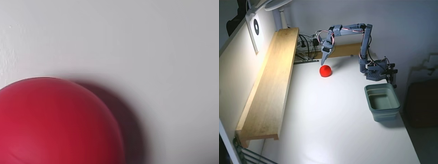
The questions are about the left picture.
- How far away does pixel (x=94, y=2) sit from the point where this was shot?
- It's about 20.8cm away.
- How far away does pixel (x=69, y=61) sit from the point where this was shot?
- It's about 20.8cm away.
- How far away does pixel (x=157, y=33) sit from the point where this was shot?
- It's about 20.8cm away.
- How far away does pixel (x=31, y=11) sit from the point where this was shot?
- It's about 20.9cm away.
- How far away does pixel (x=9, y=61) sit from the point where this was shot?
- It's about 21.0cm away.
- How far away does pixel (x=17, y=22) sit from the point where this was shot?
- It's about 20.9cm away.
